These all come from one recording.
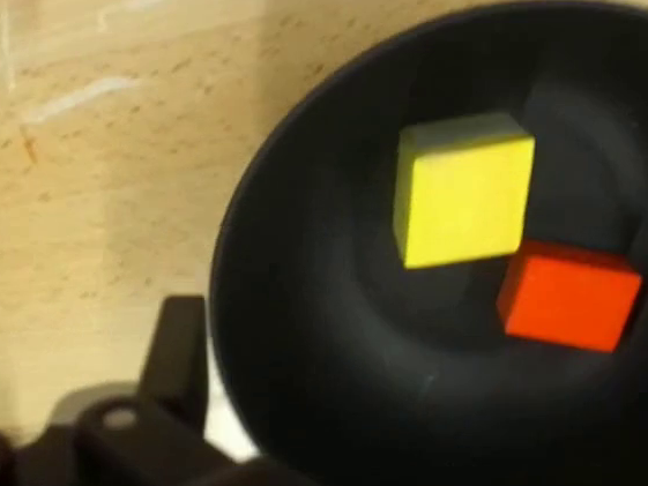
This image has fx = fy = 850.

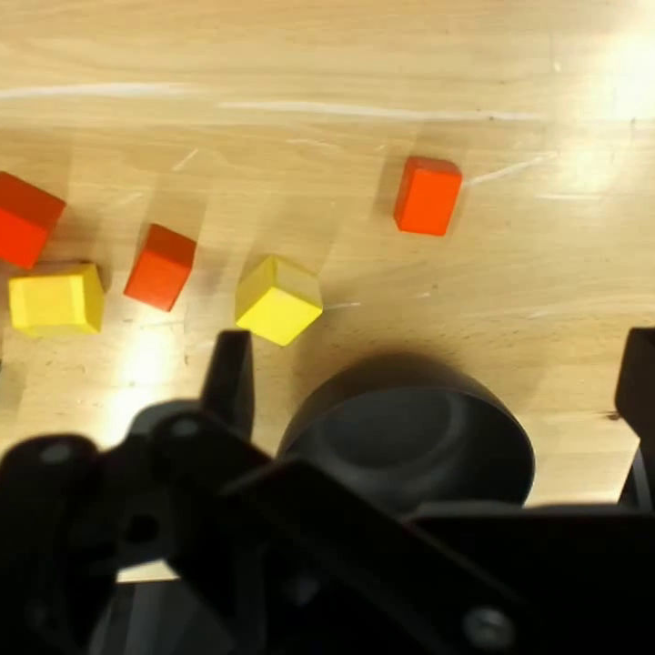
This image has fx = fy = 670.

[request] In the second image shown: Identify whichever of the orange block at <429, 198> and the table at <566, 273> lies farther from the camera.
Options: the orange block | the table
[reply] the table
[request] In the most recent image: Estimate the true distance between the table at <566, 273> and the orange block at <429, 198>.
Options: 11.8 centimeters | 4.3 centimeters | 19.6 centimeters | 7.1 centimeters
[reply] 11.8 centimeters
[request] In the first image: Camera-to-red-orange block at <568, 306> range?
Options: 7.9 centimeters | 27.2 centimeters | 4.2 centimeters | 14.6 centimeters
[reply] 27.2 centimeters
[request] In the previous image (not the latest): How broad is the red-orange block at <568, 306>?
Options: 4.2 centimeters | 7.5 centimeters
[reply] 4.2 centimeters
